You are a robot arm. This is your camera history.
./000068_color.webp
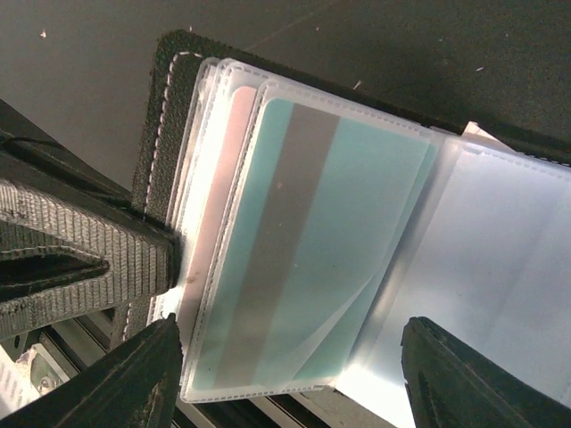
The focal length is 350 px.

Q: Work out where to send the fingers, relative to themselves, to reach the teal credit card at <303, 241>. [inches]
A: To touch the teal credit card at <303, 241>, the robot must shift its gripper 0.1 in right, 0.9 in up and 0.5 in forward.
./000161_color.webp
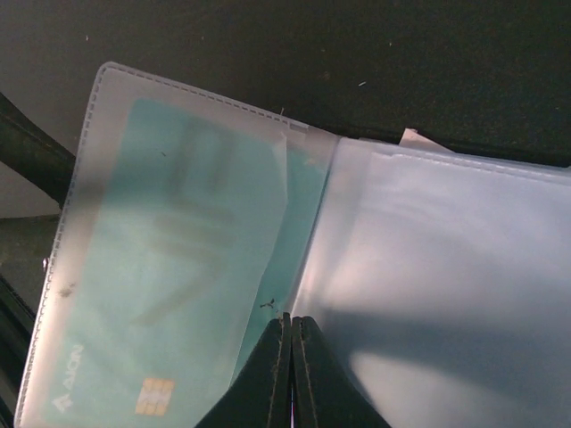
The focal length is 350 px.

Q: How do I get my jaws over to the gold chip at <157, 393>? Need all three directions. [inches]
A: Relative to the jaws and in their own frame, the gold chip at <157, 393> is 1.4 in left, 0.4 in down and 0.5 in back.
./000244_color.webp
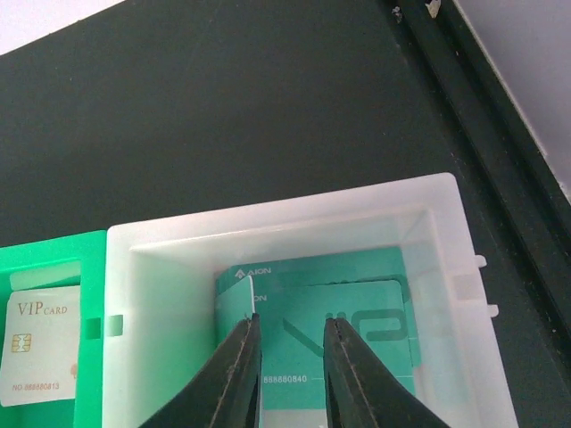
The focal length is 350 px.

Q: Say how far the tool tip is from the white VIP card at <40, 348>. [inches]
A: Distance from the fingertips to the white VIP card at <40, 348>: 6.0 in.
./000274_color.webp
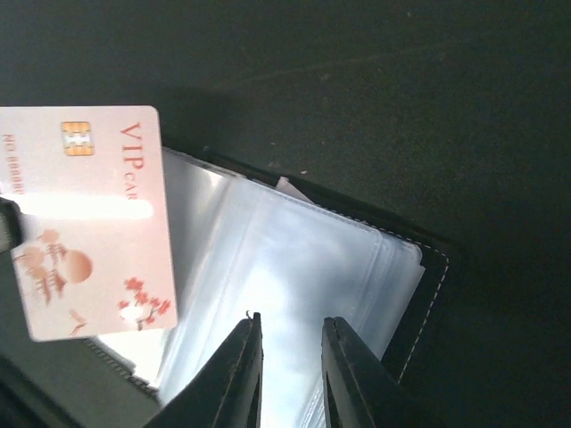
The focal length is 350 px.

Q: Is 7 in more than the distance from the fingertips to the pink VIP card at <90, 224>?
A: yes
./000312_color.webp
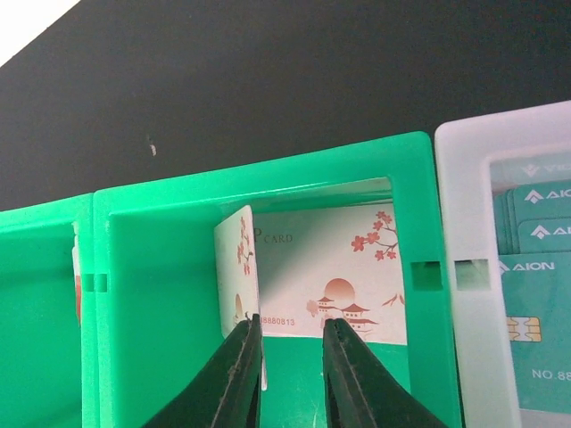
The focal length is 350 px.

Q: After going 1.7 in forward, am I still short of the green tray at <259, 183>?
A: no
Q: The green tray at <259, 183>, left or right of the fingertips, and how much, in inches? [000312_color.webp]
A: With respect to the gripper tips, the lateral displacement of the green tray at <259, 183> is 0.4 in left.
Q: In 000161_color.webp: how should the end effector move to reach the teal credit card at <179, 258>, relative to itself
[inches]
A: Relative to the gripper's fingertips, the teal credit card at <179, 258> is positioned 1.1 in left, 0.9 in up and 0.1 in forward.
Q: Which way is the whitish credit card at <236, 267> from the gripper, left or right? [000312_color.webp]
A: The whitish credit card at <236, 267> lies to the gripper's left.
